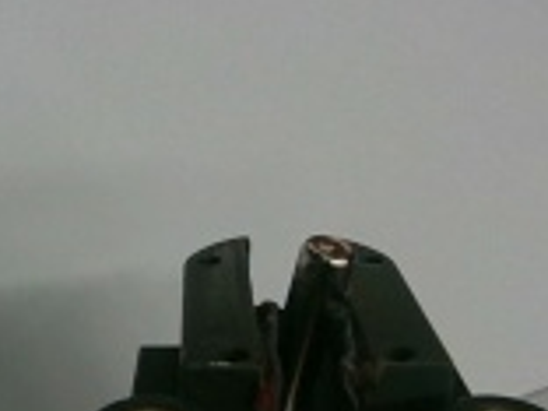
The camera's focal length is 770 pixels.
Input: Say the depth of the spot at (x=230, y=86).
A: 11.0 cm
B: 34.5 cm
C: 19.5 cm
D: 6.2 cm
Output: C
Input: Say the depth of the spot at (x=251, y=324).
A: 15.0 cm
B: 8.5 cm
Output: B
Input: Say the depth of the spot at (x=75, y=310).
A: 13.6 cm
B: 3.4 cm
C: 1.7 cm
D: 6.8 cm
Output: A
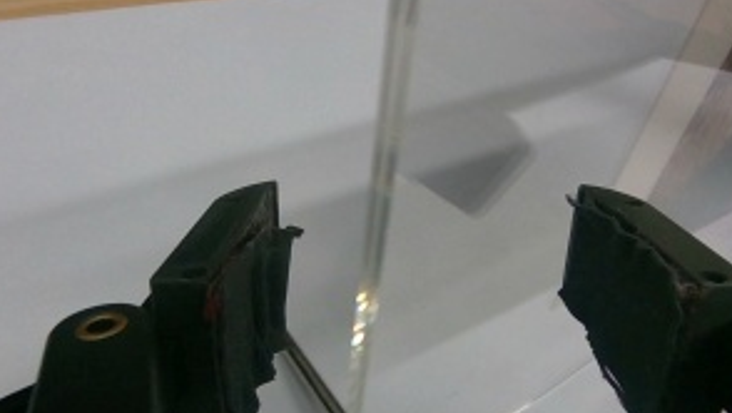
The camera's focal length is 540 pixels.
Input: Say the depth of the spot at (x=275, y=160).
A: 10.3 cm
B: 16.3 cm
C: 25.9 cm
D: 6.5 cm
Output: C
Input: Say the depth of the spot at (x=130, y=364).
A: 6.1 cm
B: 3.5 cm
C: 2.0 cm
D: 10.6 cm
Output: A
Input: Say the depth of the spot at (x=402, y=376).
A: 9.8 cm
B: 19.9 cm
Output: B
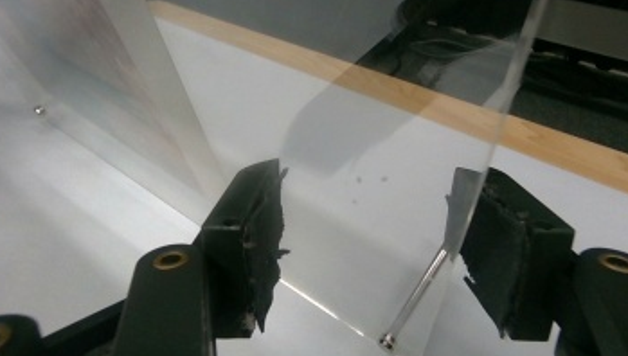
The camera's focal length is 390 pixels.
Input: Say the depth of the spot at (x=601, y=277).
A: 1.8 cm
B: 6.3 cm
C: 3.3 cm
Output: B
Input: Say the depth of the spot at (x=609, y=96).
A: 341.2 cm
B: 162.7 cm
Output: B
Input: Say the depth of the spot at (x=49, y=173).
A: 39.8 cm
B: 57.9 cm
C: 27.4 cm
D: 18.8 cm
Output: C
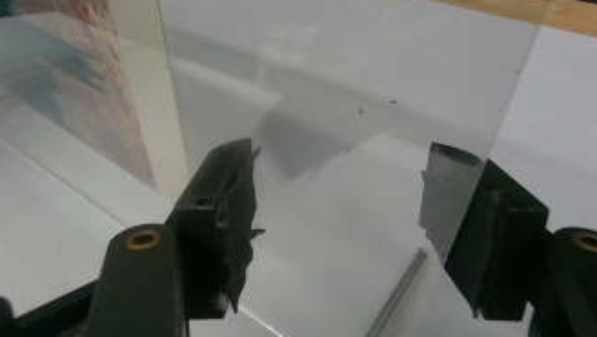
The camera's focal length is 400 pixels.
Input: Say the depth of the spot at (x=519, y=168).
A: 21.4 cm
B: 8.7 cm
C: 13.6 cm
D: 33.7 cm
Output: A
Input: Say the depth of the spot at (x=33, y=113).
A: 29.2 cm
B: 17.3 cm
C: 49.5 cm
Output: A
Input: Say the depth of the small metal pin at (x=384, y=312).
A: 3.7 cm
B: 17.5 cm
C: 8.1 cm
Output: B
